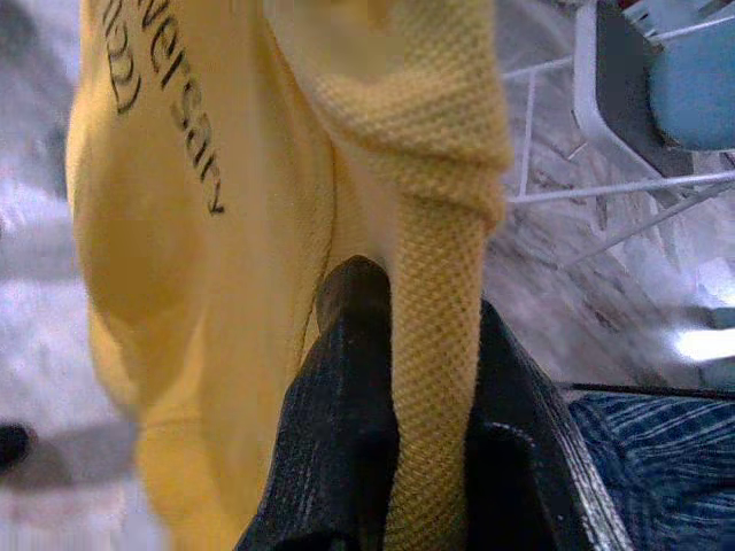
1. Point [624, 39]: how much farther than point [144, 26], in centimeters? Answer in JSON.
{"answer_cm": 76.2}
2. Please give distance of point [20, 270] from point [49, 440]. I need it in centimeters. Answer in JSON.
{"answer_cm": 25.1}
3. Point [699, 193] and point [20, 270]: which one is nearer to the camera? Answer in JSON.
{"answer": "point [20, 270]"}
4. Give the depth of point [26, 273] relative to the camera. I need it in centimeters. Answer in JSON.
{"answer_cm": 69.1}
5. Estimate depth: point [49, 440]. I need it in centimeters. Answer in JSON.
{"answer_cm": 64.5}
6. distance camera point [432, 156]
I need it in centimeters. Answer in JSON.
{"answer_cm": 5.8}
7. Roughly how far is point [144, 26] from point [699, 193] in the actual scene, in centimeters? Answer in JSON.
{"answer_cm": 98.8}
